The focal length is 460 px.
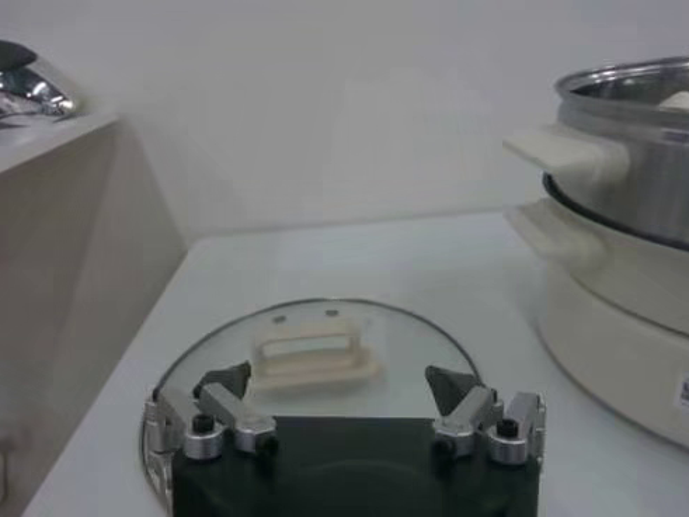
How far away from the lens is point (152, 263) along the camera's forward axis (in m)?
0.739

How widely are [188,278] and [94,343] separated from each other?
353 mm

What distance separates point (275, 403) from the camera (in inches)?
14.69

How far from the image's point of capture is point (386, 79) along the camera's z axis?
620 millimetres

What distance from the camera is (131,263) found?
0.738m

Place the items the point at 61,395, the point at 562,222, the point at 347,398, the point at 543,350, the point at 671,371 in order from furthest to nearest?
the point at 61,395, the point at 543,350, the point at 347,398, the point at 562,222, the point at 671,371

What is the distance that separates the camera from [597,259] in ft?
1.021

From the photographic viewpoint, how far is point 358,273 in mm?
564

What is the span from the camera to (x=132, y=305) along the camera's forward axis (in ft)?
2.531

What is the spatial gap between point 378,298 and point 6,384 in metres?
0.790

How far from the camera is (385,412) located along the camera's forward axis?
366 mm

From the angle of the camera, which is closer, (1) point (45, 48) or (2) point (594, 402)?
(2) point (594, 402)

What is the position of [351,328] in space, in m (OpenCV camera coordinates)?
(0.005, 0.056, 0.371)

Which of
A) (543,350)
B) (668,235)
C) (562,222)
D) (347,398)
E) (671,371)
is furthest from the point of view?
(543,350)

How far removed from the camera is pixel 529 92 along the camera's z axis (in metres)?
0.632

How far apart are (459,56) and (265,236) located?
0.361 meters

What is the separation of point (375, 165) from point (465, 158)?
12.9cm

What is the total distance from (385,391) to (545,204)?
0.195m

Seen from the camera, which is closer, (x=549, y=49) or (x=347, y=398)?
(x=347, y=398)

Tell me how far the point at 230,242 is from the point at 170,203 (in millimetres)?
116

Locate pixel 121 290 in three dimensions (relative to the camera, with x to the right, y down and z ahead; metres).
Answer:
(-0.376, 0.053, 0.759)

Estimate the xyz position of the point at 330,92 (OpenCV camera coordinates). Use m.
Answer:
(-0.020, -0.225, 0.626)

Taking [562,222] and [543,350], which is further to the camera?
[543,350]
